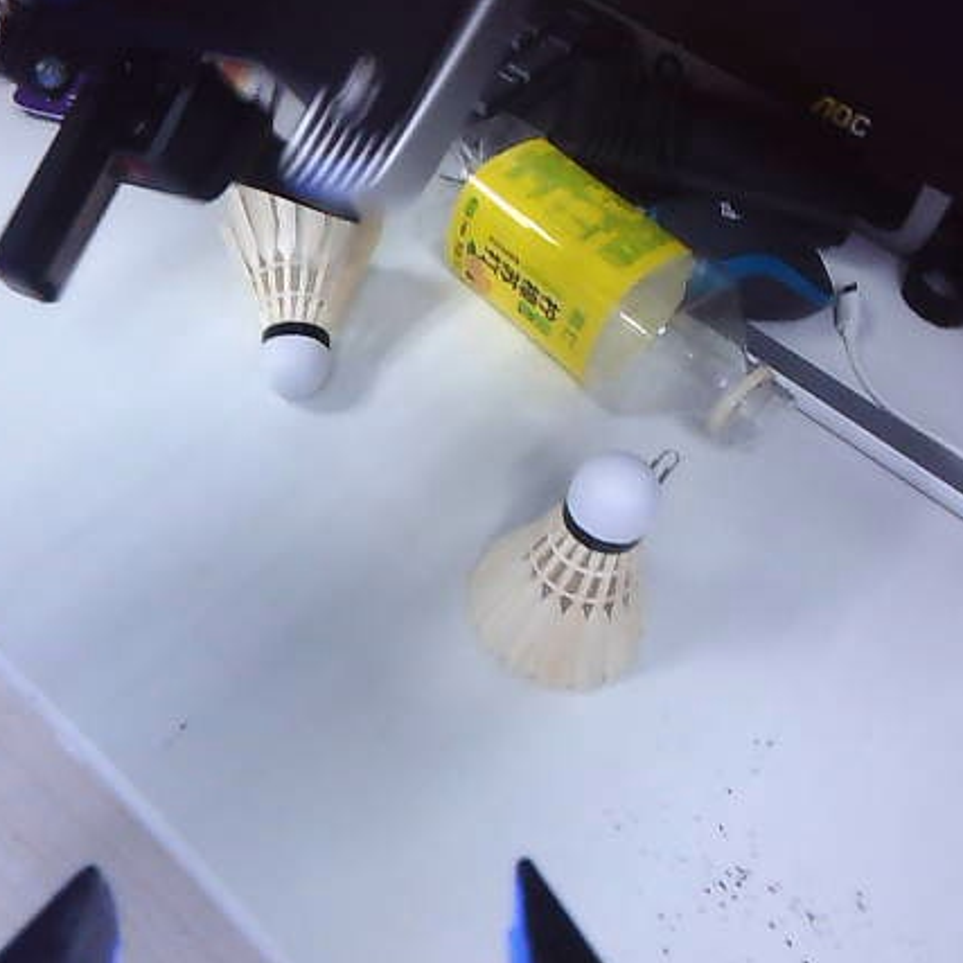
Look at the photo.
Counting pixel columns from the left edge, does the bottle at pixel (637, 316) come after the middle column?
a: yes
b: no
a
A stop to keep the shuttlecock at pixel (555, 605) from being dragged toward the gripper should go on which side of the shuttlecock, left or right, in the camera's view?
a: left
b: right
a
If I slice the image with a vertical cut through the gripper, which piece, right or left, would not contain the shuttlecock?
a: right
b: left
b
